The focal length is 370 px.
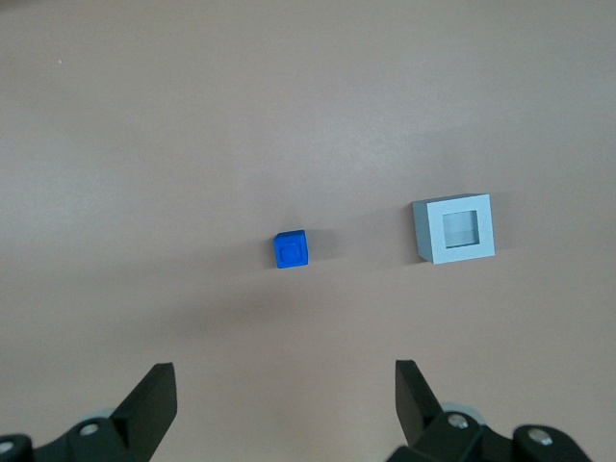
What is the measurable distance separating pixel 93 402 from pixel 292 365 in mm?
355

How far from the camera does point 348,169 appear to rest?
0.603 meters

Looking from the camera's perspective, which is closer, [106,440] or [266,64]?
[106,440]

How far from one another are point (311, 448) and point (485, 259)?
0.446m

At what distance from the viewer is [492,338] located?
63.0cm

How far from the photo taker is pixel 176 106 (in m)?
0.592

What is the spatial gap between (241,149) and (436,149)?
31.6cm

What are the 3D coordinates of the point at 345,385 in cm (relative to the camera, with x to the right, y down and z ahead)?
(5.7, 26.6, 63.9)

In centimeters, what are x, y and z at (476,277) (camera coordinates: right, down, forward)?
(27.6, 7.7, 62.0)

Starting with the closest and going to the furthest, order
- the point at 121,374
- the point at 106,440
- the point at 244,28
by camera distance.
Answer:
the point at 106,440 → the point at 244,28 → the point at 121,374

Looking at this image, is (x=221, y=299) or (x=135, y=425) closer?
(x=135, y=425)

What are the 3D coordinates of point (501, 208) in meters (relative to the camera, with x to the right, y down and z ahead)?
(0.313, -0.038, 0.608)

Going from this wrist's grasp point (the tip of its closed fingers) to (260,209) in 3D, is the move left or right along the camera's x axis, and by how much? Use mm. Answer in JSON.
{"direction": "left", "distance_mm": 75}

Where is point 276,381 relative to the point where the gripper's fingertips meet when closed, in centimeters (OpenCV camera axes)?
(-5.2, 20.6, 48.4)

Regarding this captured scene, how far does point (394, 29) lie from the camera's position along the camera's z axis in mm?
579

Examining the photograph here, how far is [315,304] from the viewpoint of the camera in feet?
2.052

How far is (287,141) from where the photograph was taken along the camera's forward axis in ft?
1.963

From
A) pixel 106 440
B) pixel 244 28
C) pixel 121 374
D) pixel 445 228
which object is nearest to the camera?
pixel 106 440

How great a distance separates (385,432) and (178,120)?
63.6 centimetres

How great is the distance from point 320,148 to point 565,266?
1.495ft

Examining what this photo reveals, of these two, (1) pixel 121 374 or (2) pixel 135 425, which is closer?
(2) pixel 135 425

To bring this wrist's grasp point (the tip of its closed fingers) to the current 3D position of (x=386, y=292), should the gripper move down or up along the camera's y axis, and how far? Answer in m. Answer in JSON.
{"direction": "down", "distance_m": 0.048}

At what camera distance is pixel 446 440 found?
8.9 cm

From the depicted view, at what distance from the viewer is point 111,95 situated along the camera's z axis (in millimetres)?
590

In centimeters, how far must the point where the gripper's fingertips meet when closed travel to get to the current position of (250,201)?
47.4

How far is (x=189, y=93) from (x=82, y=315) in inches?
16.31

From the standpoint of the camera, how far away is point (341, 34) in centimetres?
58.0
